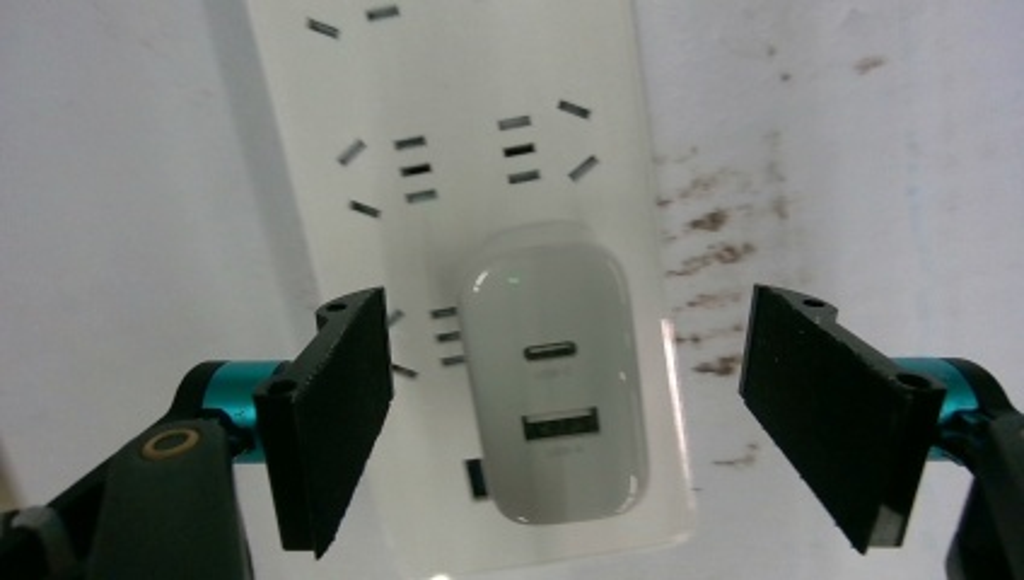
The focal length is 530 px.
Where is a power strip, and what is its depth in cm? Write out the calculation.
Position in the image: (460, 114)
Edge pixels: (320, 291), (658, 247)
Span in pixels = √((658 − 320)² + (291 − 247)²) = 341 px
Physical span ≈ 8.4 cm
Distance from the camera = focal length × physical span ÷ span in pixels = 530 × 8.4 ÷ 341 = 13.1 cm
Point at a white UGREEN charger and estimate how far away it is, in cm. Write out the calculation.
Position in the image: (544, 312)
Edge pixels: (472, 385), (635, 362)
Span in pixels = √((635 − 472)² + (385 − 362)²) = 165 px
Physical span ≈ 3.5 cm
Distance from the camera = focal length × physical span ÷ span in pixels = 530 × 3.5 ÷ 165 = 11.2 cm
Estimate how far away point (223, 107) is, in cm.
15.1
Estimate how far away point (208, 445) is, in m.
0.061
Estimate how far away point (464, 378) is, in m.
0.135
